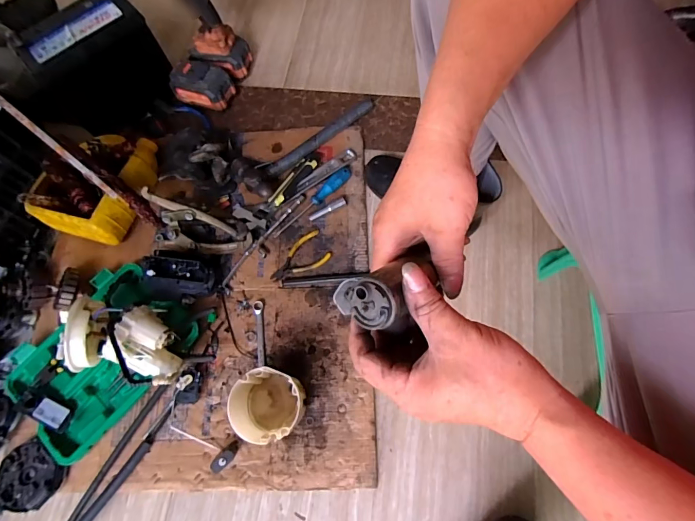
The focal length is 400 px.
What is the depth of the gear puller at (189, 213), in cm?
73.3
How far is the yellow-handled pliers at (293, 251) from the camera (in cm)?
74.8
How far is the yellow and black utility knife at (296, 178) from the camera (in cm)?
79.3
